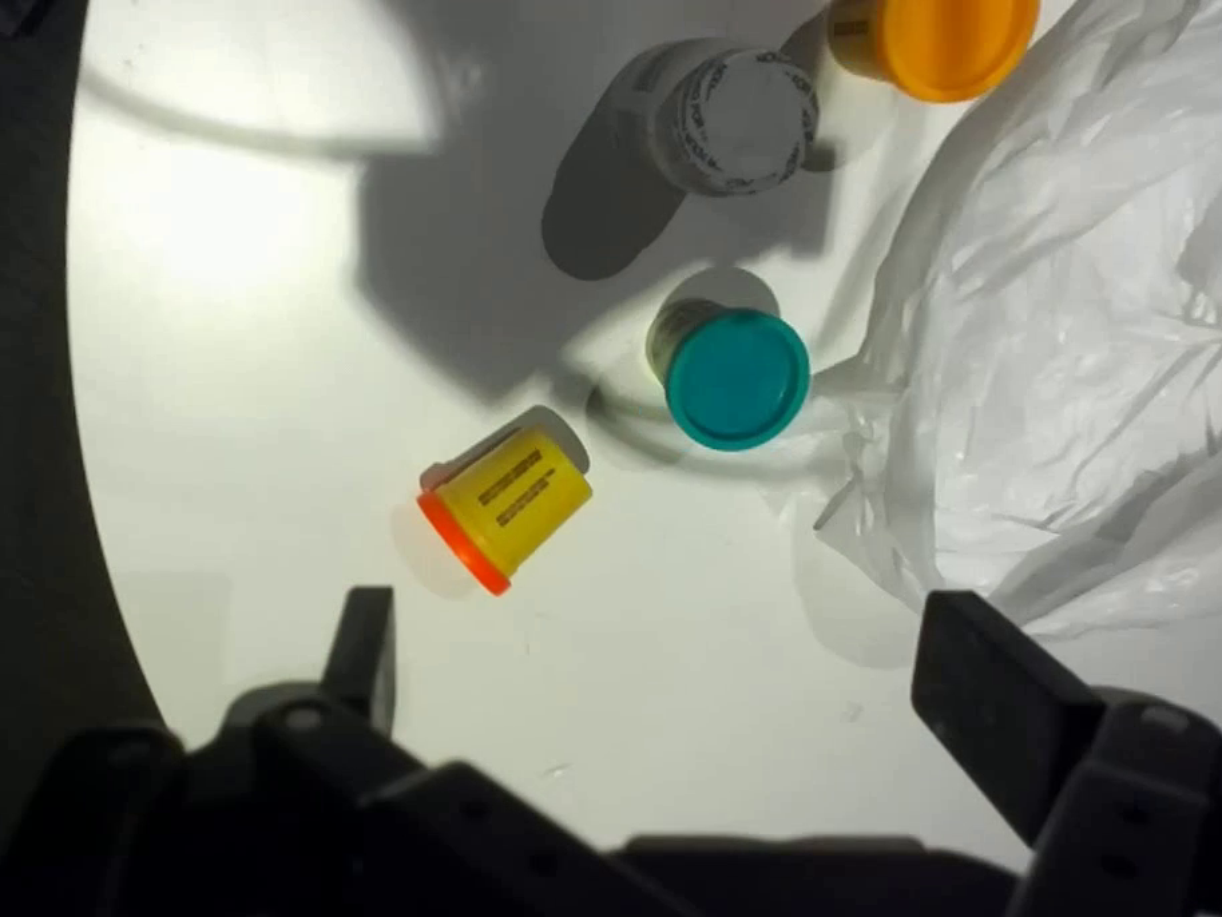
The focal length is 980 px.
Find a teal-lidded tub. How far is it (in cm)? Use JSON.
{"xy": [733, 374], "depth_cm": 34.7}
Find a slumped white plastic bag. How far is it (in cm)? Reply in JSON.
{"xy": [1126, 334], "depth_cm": 39.7}
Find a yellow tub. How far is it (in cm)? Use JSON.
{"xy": [514, 500], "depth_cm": 36.2}
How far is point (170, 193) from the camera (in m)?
0.352
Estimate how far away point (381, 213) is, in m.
0.364
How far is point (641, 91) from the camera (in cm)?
32.3
